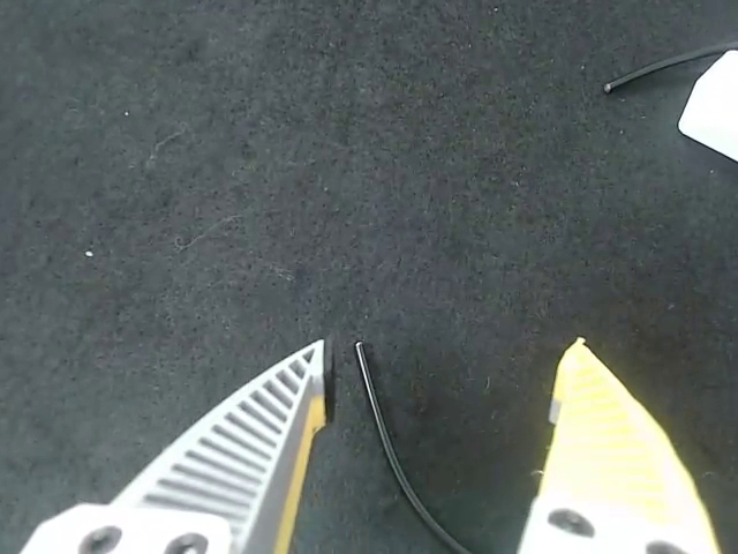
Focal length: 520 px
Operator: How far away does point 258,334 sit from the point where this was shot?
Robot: 17.4 cm
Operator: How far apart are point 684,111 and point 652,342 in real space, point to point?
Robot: 9.0 cm
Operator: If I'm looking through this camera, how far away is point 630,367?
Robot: 18.1 cm
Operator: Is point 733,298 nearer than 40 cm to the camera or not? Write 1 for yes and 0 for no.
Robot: 1
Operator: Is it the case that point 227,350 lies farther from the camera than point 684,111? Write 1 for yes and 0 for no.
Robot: 0
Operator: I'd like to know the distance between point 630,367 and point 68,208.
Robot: 20.0 cm
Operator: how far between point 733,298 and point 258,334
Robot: 17.0 cm
